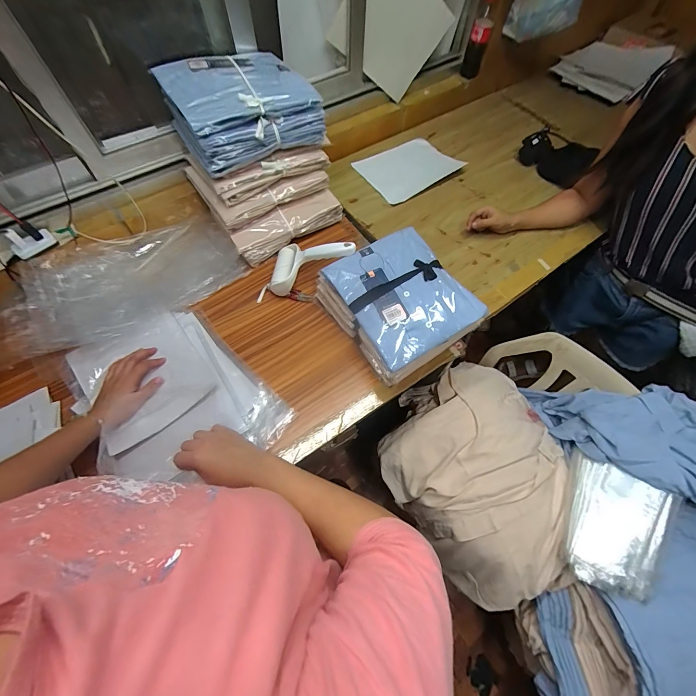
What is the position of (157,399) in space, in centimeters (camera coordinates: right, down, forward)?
(-34.5, 9.3, 58.7)

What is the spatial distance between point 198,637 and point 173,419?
0.472m

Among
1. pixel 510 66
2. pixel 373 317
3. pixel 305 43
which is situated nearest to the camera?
pixel 373 317

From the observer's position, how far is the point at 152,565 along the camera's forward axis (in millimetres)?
209

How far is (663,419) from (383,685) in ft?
2.720

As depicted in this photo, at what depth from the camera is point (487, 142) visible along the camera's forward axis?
38.89 inches

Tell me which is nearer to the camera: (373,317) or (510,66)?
(373,317)

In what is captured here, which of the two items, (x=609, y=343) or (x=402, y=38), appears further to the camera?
(x=609, y=343)

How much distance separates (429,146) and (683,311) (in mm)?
779

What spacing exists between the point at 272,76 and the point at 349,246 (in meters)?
0.359

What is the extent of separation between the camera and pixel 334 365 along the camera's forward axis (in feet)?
2.120

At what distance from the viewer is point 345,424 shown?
1.987ft

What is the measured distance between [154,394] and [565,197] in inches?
38.61

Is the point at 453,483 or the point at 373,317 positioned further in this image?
the point at 453,483

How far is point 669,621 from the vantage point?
0.619m

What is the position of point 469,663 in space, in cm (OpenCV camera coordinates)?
(41.9, 108.2, 111.1)

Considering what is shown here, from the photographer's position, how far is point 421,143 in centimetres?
95.7

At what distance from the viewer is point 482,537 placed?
69.6 centimetres

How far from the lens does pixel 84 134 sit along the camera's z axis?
63.0cm

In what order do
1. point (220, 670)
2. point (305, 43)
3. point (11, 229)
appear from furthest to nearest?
point (305, 43) → point (11, 229) → point (220, 670)

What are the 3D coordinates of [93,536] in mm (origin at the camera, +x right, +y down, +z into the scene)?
(-180, 133, 229)

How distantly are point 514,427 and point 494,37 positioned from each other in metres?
1.123

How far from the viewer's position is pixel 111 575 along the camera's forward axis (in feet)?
0.660
